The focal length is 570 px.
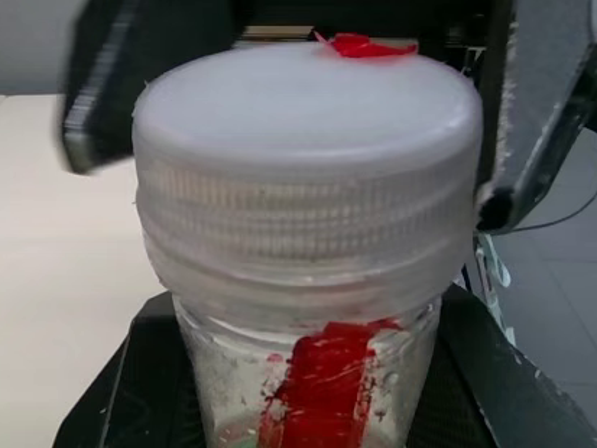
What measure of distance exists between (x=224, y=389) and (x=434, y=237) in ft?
0.09

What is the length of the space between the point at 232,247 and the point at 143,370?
0.02m

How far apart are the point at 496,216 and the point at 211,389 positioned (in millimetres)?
37

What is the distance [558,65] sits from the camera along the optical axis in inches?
2.56

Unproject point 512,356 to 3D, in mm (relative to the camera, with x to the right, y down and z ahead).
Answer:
(24, 15, 65)

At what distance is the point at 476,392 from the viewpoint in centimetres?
6.0

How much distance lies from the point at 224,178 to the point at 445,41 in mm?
75

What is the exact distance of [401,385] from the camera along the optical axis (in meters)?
0.06

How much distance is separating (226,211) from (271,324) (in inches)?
0.49

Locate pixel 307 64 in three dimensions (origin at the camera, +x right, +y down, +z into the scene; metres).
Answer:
(0.001, -0.018, 0.065)

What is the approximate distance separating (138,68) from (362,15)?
53 millimetres

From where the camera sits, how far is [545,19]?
6.9cm

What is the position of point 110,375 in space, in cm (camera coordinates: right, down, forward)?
(-2.1, 1.7, 6.3)

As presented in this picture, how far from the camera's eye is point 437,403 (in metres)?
0.07

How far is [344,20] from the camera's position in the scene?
4.40 inches

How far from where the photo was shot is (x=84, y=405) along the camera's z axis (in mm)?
60

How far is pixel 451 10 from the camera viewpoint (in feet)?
0.35

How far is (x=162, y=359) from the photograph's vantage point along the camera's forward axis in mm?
65
